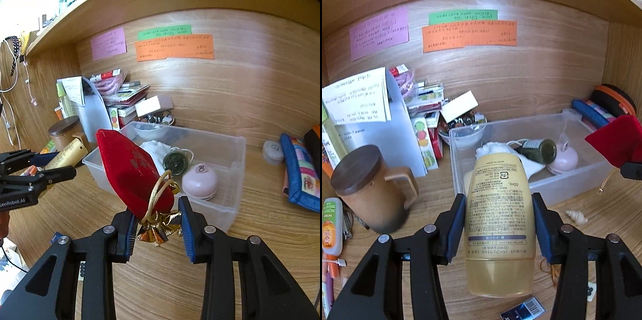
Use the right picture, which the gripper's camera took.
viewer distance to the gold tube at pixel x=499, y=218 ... 3.6 inches
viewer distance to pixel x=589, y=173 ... 7.8 inches
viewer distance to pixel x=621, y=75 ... 11.7 inches
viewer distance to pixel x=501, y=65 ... 13.1 inches
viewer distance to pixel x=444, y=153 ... 14.0 inches
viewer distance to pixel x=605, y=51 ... 12.3 inches
